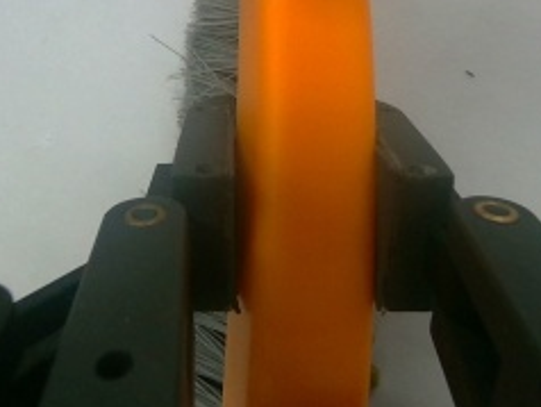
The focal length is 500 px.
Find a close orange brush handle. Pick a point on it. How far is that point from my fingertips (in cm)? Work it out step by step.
Where the fingertips would meet: pixel (292, 171), depth ~ 11.2 cm
Close orange brush handle: pixel (298, 330), depth ~ 7.7 cm
Ahead = object depth - fingertip depth = 7.7 - 11.2 = -3.5 cm
Right of the fingertips ~ -0.2 cm
Down from the fingertips ~ 2.3 cm
Straight-line distance = sqrt(ahead**2 + right**2 + down**2) = sqrt((-3.5)**2 + (-0.2)**2 + 2.3**2) = 4.2 cm
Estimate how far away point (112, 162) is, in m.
0.151
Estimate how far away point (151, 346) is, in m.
0.049
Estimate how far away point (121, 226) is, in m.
0.069
